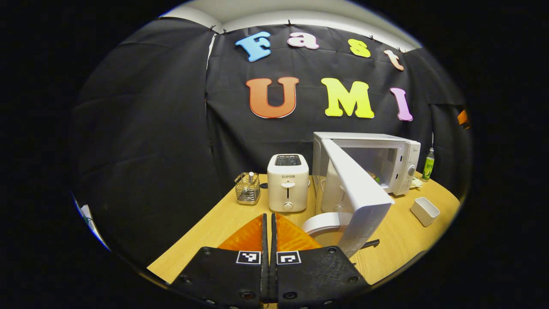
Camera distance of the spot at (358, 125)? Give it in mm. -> around 741 millimetres
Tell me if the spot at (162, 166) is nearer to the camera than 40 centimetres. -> no
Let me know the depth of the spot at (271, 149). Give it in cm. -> around 78.9 centimetres
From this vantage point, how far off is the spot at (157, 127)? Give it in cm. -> around 48.2 centimetres
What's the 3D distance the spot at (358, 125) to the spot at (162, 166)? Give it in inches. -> around 45.7 inches
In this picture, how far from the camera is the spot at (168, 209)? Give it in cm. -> around 53.0 centimetres
